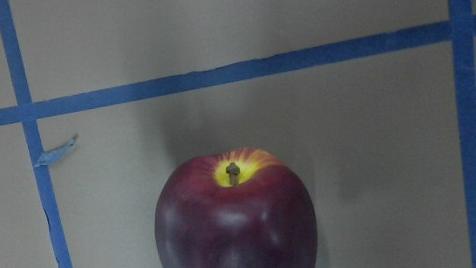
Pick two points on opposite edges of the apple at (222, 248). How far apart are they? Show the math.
Actual span ≈ 7.4 cm
Endpoints: (160, 261), (316, 230)
Span in the image = √((316 - 160)² + (261 - 230)²) = 159 px
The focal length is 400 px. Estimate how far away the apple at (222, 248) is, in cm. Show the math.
Depth = focal length × actual span / span in the image = 400 × 7.4 / 159 = 18.6 cm
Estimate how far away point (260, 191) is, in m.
0.178
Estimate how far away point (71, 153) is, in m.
0.245
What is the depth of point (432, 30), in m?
0.203
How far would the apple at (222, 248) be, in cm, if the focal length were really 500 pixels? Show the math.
Depth = focal length × actual span / span in the image = 500 × 7.4 / 159 = 23.3 cm
